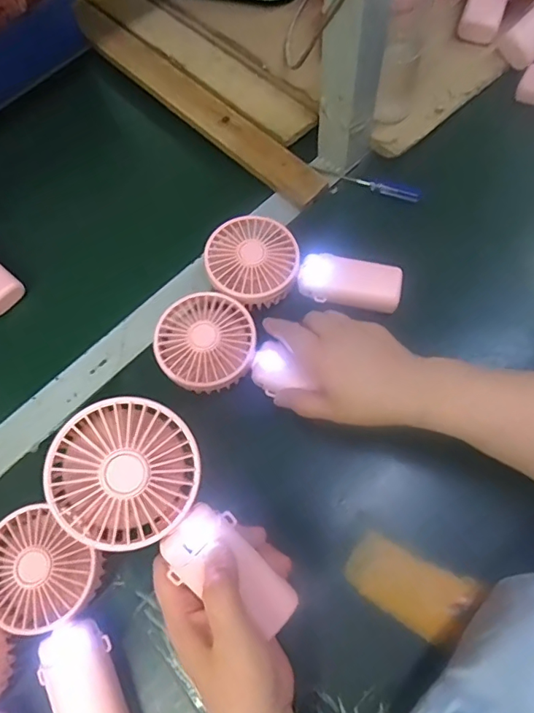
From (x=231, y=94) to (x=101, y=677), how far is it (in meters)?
0.593

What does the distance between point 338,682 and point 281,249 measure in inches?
13.90

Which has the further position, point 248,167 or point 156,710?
point 248,167

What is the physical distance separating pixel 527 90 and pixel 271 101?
28.3 centimetres

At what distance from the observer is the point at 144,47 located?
607 mm

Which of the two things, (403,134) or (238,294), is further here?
(403,134)

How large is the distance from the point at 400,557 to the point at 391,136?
40.7cm

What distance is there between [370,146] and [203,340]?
0.292 metres

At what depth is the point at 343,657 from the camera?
365mm

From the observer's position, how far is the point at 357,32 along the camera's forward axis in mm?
398

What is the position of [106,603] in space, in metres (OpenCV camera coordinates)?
(-0.126, 0.194, 0.385)

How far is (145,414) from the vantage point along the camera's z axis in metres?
0.296

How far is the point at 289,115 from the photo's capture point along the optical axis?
0.568 meters

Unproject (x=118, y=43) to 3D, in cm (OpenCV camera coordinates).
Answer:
(-18.3, -38.6, 60.6)

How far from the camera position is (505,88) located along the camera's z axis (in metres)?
0.543

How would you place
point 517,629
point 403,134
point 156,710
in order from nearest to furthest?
point 517,629, point 156,710, point 403,134

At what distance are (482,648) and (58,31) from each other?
725 mm

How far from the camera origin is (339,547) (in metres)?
0.392

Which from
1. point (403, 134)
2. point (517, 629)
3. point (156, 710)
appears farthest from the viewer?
point (403, 134)

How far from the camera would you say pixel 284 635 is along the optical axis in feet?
1.215

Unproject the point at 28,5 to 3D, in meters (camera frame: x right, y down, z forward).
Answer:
(-0.270, -0.397, 0.556)

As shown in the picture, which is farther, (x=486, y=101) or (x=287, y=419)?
(x=486, y=101)

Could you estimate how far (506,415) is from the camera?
0.343 m
